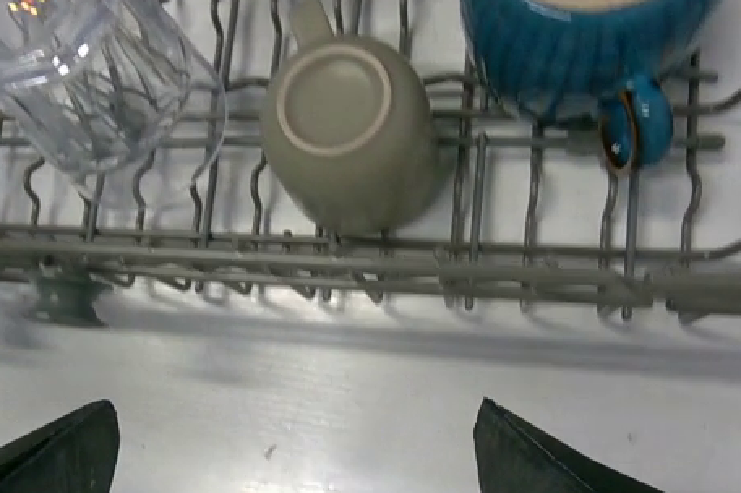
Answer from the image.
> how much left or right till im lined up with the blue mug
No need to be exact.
For the fingers to line up with the blue mug, the hand should shift 9 centimeters right.
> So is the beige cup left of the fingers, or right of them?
The lateral correction needed for the beige cup is to the right.
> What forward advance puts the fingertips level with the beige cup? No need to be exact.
Depth-wise, along the approach, the beige cup lies in front of the fingers by 11 centimeters.
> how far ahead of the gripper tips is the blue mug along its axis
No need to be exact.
In the pointing direction, the distance still to close between the jaws and the blue mug is 12 centimeters.
